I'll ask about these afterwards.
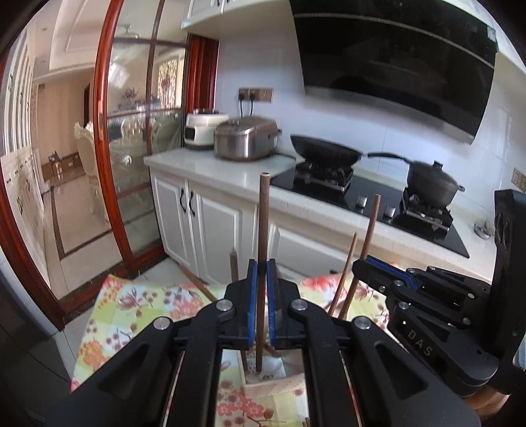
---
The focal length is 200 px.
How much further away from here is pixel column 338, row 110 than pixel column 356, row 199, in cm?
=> 25.6 centimeters
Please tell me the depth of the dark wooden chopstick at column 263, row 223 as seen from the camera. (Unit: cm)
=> 11.9 centimeters
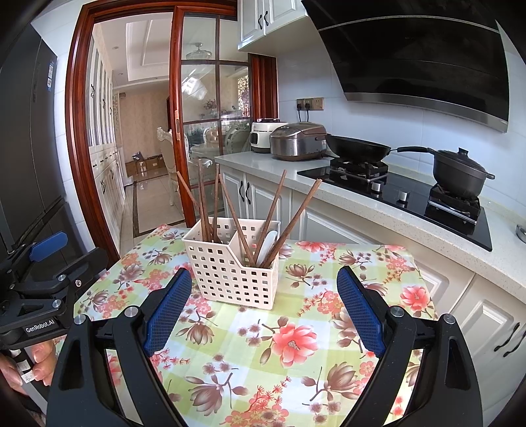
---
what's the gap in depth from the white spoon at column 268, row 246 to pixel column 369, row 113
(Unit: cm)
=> 59.2 centimeters
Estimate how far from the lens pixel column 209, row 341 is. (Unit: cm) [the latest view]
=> 28.9 centimeters
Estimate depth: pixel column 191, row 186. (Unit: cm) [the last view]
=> 152.4 centimeters
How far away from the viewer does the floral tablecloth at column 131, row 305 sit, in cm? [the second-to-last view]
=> 33.3 centimeters
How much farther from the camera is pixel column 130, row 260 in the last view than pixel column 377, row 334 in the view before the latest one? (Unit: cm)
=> 42.6 centimeters
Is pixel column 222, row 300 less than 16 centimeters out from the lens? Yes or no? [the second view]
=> No
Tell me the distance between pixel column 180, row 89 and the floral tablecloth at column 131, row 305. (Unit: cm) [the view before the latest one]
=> 143.4 centimeters
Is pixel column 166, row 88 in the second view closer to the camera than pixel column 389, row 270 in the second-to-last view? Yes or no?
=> No
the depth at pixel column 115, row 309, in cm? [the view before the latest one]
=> 31.3 centimeters
